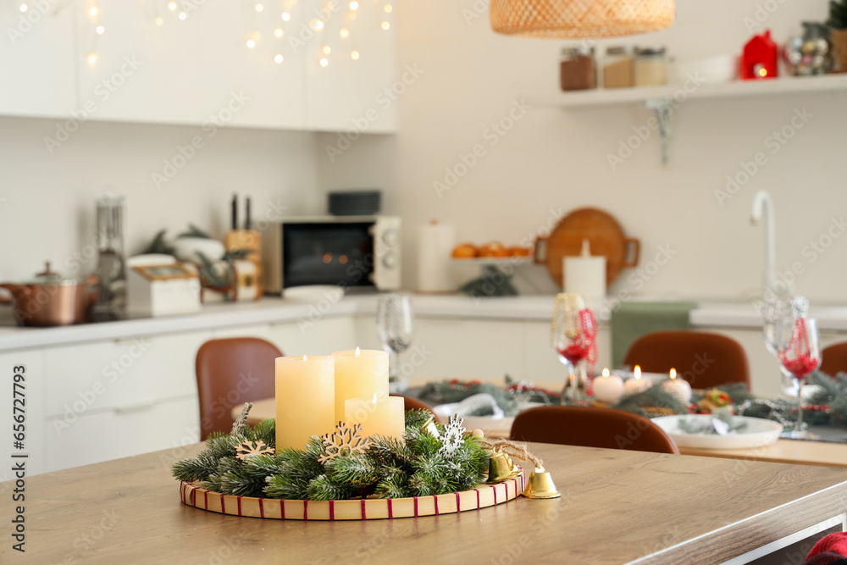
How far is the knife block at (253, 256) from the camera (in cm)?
403.5
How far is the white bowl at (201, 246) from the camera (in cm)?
384.4
